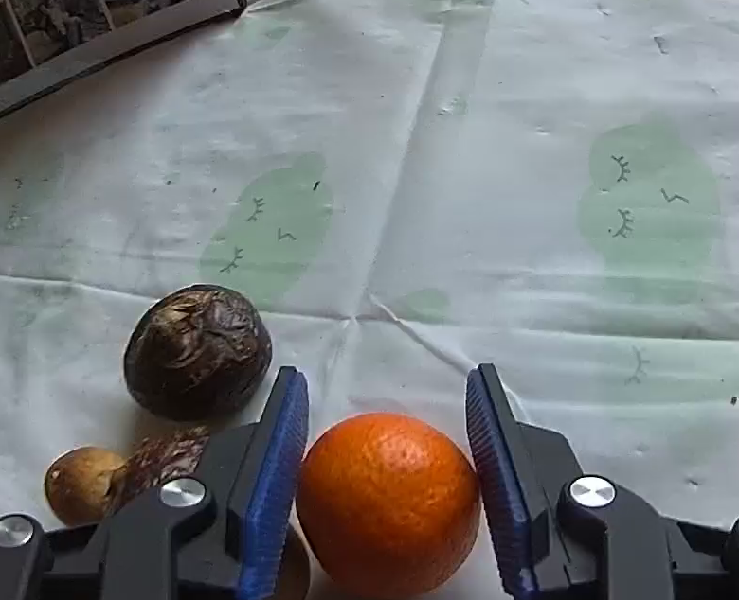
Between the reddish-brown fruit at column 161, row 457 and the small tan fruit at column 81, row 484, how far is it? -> 3.3 cm
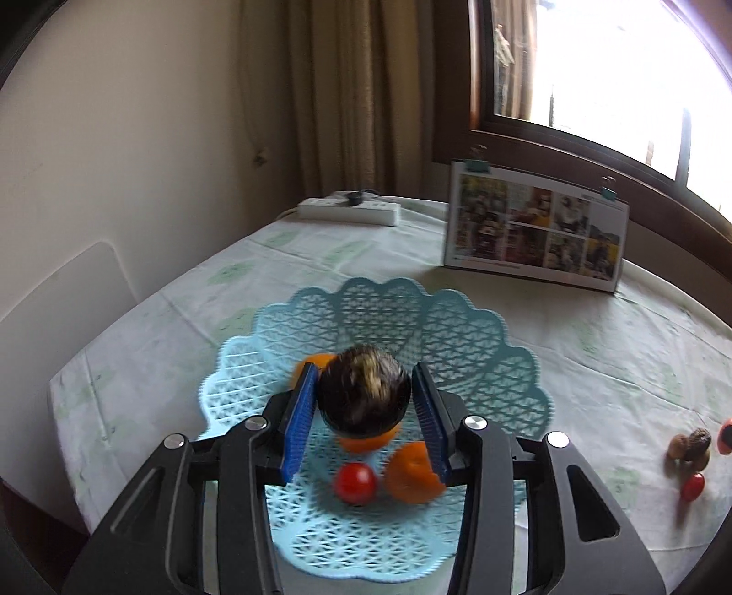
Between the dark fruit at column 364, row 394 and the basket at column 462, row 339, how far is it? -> 13.9 cm
